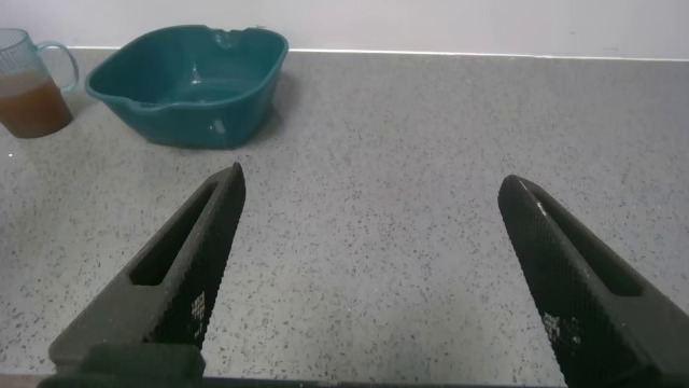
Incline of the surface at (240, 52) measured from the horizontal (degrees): 73°
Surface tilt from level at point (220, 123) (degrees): 70°
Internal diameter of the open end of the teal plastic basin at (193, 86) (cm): 21.3 cm
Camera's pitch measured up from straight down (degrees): 45°
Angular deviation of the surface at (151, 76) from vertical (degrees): 15°
